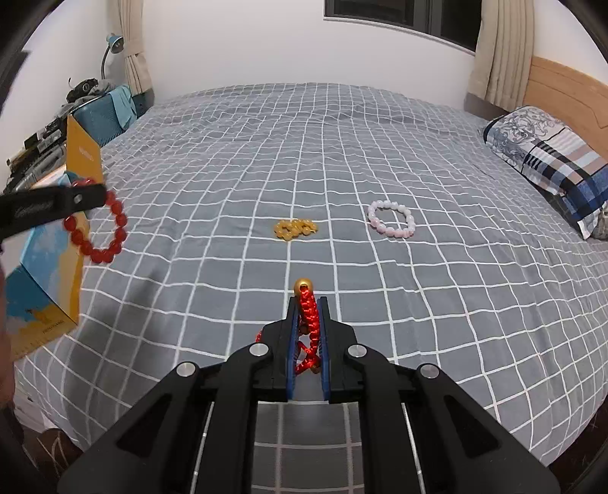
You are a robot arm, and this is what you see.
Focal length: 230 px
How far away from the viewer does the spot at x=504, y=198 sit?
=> 0.388 m
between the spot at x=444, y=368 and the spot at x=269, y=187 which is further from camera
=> the spot at x=269, y=187
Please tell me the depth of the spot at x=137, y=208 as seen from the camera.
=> 0.318 m
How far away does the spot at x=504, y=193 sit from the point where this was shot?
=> 0.410 m
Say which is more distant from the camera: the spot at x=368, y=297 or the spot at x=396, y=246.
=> the spot at x=396, y=246
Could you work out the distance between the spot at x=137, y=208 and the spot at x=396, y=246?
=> 0.411 m
